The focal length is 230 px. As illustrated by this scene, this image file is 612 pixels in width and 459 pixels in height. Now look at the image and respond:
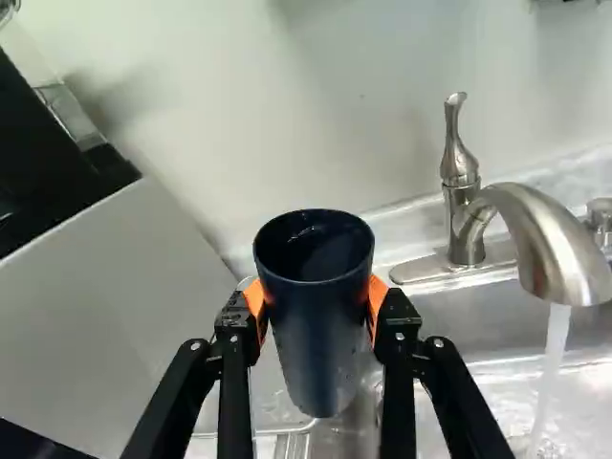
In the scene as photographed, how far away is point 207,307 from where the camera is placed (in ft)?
1.487

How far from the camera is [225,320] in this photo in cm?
12.5

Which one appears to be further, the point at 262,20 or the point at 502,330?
the point at 502,330

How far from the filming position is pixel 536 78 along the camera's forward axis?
1.078 ft

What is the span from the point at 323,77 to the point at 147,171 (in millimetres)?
393

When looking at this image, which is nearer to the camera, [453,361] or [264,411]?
[453,361]

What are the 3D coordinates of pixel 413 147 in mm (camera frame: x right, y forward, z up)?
(174, 403, 161)

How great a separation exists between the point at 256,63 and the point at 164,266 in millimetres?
364

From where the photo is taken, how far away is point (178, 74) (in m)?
0.372

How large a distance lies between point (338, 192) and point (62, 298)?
429mm

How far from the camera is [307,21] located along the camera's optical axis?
1.058 feet

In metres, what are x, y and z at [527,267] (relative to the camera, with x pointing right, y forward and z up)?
(0.152, 0.162, -0.020)

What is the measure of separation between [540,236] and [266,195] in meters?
0.424

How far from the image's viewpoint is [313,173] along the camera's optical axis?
446 millimetres

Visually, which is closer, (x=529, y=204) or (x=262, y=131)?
(x=529, y=204)

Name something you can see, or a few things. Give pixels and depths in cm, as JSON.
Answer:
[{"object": "curved metal faucet", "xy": [544, 232], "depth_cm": 15.9}]

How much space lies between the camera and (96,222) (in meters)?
0.308

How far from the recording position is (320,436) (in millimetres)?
297
